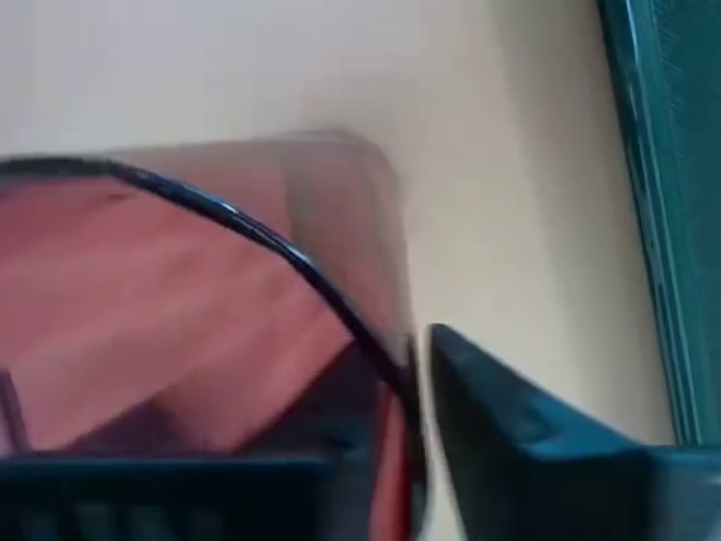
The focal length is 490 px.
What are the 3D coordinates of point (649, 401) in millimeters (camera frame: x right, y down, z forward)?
(125, 57, 208)

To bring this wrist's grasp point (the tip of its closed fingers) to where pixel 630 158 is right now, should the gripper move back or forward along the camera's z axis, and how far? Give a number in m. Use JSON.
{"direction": "forward", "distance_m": 0.065}

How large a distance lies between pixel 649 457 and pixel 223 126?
0.197m

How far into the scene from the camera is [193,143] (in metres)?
0.207

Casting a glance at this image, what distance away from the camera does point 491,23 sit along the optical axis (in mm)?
168

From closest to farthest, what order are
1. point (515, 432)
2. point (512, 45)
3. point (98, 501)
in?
1. point (98, 501)
2. point (515, 432)
3. point (512, 45)

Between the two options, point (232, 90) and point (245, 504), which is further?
point (232, 90)

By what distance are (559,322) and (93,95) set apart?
0.219 meters

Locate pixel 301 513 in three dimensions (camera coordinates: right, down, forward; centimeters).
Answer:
(-0.4, 1.8, 3.5)

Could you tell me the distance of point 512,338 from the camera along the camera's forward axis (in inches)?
8.27

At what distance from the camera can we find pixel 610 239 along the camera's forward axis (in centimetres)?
18.8

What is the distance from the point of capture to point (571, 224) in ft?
0.619

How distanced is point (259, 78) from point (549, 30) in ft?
0.354

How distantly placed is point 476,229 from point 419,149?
3.9 centimetres

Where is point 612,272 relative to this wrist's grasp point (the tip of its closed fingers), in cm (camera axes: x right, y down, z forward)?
(8.8, -1.8, 8.3)

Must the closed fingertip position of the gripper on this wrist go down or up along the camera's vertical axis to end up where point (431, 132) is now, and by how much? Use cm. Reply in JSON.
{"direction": "up", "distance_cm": 7.1}

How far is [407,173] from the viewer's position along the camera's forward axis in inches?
7.64

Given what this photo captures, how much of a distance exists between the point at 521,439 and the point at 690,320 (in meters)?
0.170

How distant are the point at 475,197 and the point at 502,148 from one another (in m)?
0.021

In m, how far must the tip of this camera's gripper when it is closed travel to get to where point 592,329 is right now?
0.126

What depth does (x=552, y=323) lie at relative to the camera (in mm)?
204

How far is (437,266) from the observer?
20.5 cm

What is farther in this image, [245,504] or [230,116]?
[230,116]

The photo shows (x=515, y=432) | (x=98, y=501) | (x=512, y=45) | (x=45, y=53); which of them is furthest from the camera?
(x=45, y=53)

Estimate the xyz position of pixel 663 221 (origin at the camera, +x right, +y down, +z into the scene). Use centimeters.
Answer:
(11.2, -1.8, 17.8)

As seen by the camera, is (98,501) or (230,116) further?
(230,116)

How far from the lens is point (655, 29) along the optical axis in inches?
6.29
